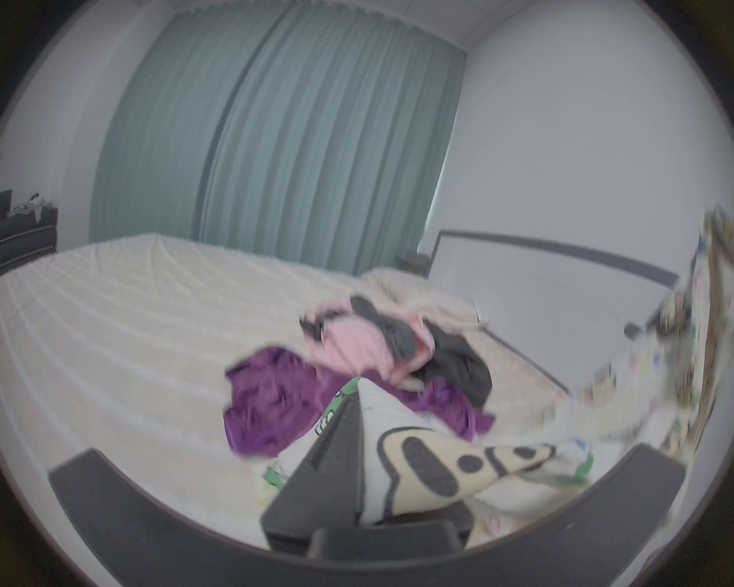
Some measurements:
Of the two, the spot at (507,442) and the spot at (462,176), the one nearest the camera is the spot at (507,442).
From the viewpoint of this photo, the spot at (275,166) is 121.2 cm away.
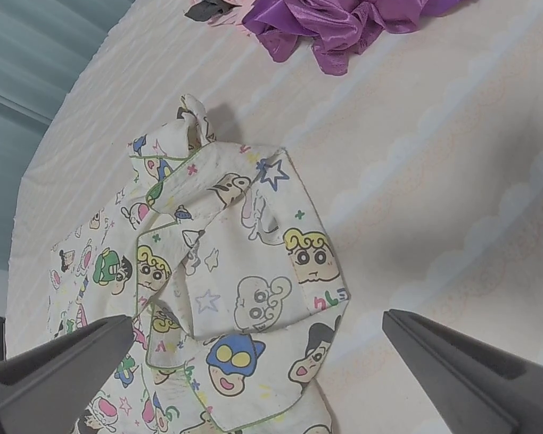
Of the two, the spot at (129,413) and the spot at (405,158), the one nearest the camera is the spot at (405,158).
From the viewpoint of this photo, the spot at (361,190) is 19.3 cm away.
